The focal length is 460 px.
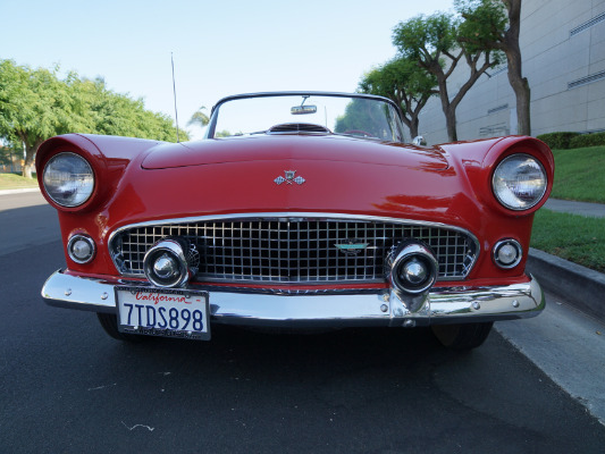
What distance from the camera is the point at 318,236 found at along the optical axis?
1707mm

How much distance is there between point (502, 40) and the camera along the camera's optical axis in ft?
46.0

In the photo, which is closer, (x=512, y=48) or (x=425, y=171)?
(x=425, y=171)

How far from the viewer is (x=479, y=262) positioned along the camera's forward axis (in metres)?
1.79

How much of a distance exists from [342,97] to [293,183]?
174 centimetres

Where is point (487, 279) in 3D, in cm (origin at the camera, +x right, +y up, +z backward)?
(72, -21, -180)

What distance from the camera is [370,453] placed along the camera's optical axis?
4.72 feet

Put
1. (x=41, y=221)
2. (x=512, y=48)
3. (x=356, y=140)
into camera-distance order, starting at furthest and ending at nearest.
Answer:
(x=512, y=48)
(x=41, y=221)
(x=356, y=140)

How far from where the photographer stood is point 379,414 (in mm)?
1653

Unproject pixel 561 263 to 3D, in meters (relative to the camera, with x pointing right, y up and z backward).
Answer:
(1.85, -0.26, -3.30)

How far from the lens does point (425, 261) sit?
5.39ft

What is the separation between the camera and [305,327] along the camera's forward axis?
61.5 inches

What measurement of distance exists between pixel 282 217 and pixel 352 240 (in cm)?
29

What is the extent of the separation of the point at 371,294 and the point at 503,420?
640mm

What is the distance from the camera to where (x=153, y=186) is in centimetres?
182

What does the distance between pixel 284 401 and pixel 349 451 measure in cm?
36

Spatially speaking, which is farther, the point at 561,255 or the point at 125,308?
the point at 561,255

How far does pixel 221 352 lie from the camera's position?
84.7 inches

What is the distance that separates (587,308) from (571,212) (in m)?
3.57

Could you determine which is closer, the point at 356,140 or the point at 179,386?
the point at 179,386

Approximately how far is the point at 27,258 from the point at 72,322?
2297 mm

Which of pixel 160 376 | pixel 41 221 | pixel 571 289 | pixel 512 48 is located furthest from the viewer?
pixel 512 48

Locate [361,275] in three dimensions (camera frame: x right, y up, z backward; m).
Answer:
(0.23, -0.18, -1.77)
